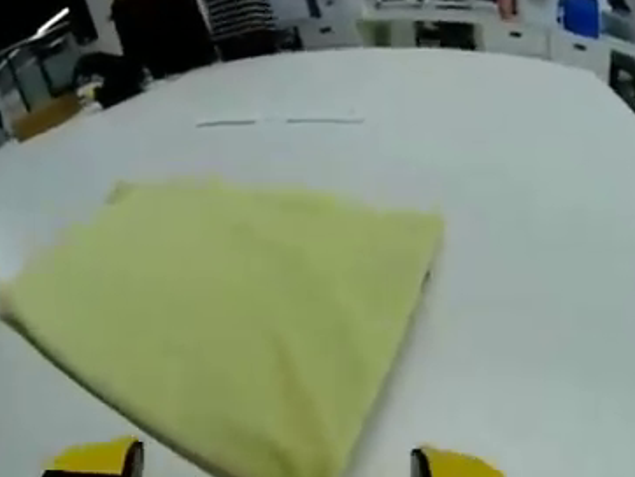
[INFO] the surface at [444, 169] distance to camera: 344 mm
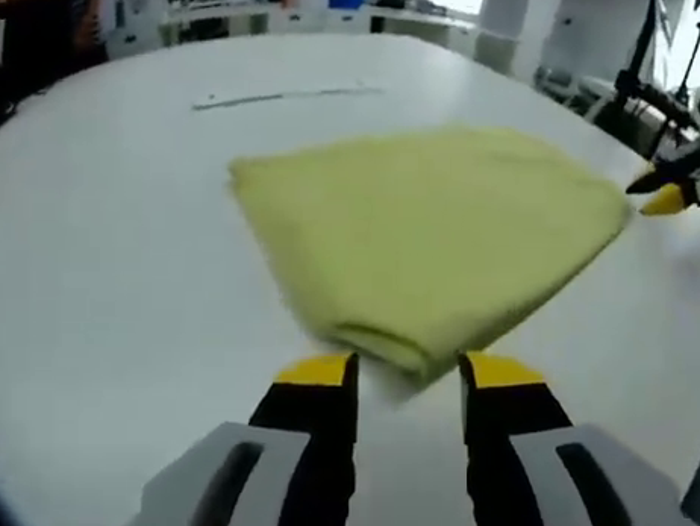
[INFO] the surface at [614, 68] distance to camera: 2583 mm
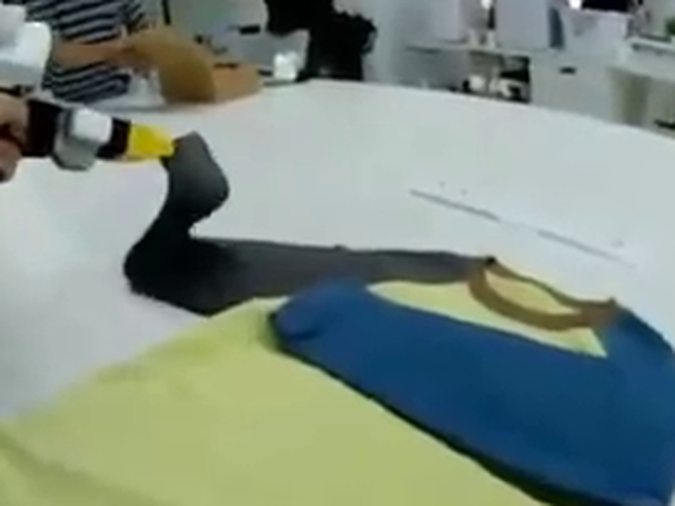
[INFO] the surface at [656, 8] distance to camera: 4693 mm
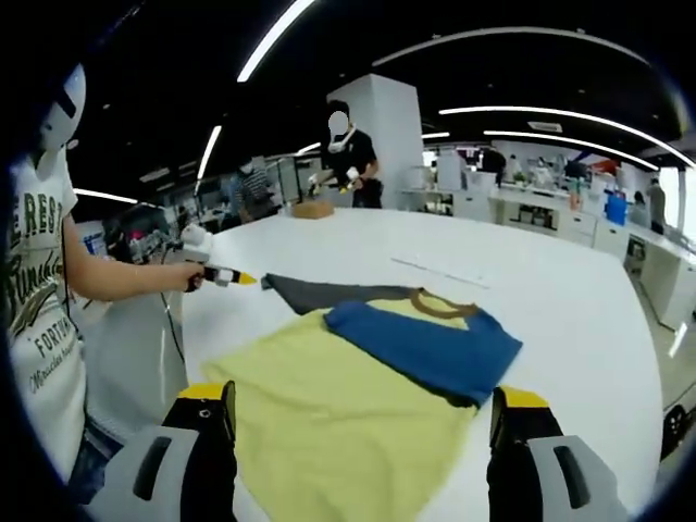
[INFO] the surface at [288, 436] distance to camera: 211 mm
